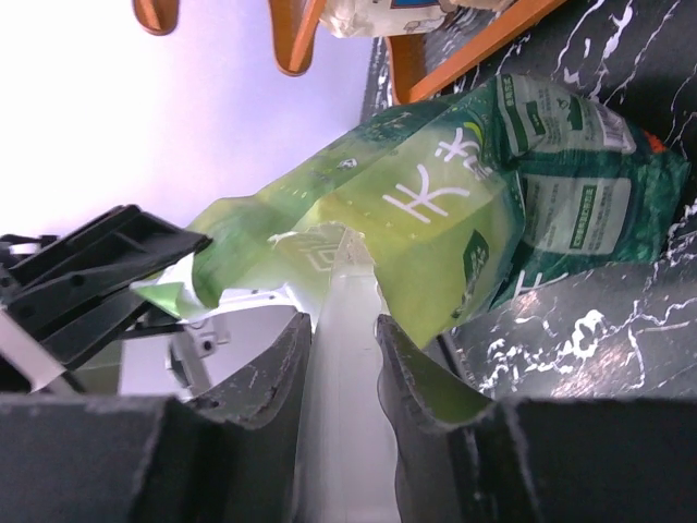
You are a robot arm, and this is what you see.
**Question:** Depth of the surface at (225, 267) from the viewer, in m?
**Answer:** 0.214 meters.

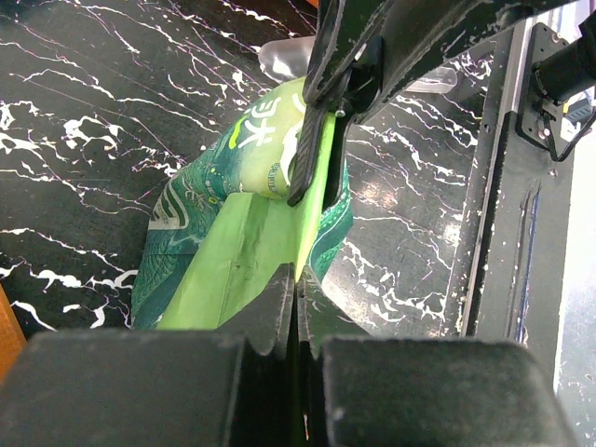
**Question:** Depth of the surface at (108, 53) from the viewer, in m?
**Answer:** 0.314 meters.

